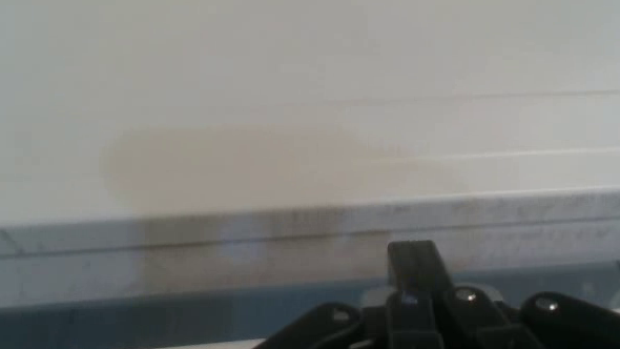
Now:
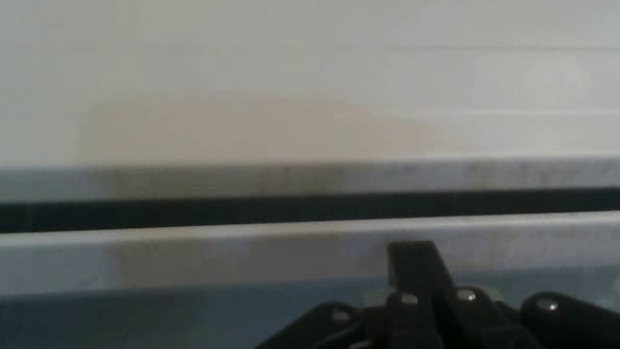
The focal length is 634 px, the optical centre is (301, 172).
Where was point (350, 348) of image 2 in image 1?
moved
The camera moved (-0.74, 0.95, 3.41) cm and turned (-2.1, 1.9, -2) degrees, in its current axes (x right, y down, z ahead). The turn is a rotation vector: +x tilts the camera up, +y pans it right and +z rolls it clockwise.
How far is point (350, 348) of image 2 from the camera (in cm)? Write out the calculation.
Match in image 1: it moved, so can't triangulate
Estimated depth: about 12.8 cm
